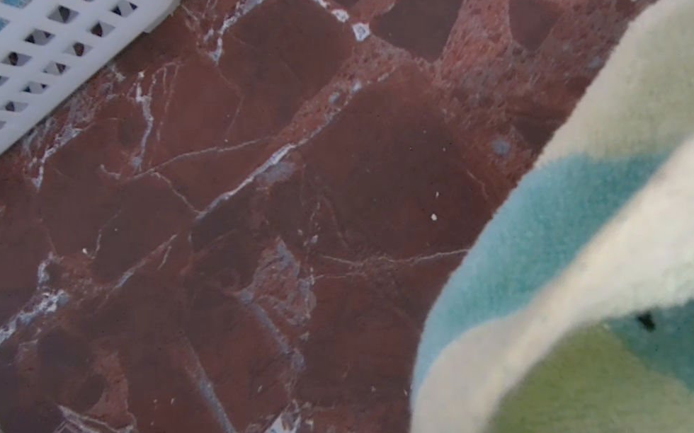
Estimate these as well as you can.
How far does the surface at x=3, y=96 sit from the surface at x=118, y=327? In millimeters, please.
About 80 mm apart.
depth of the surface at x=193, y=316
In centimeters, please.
Roughly 17.1 cm.
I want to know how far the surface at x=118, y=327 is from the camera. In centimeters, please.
Somewhere near 18.5 cm.
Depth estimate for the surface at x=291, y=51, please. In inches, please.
Maybe 6.6 in.
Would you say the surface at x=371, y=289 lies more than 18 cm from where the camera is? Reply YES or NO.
NO
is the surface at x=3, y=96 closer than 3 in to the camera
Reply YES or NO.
NO
